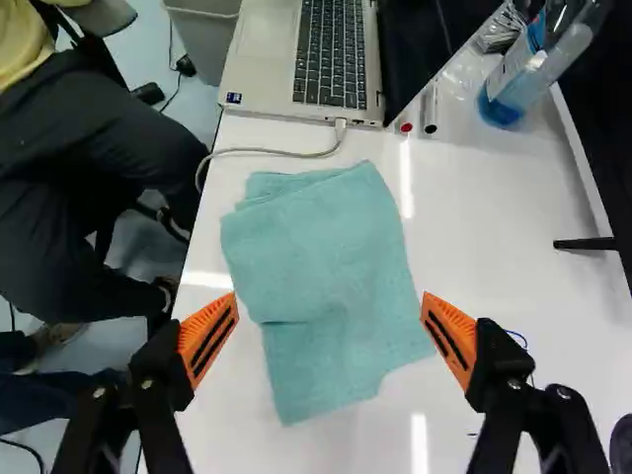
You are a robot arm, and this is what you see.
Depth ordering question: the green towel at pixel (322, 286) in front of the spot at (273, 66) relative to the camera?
Yes
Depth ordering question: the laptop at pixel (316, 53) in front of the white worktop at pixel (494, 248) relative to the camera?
No
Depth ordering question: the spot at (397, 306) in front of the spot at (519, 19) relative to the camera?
Yes
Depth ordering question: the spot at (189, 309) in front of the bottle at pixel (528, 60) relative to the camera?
Yes
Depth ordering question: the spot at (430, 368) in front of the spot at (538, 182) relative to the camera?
Yes
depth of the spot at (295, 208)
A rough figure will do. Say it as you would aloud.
Twenty-six centimetres
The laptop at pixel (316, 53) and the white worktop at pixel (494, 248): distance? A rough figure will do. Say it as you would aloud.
Thirty-seven centimetres
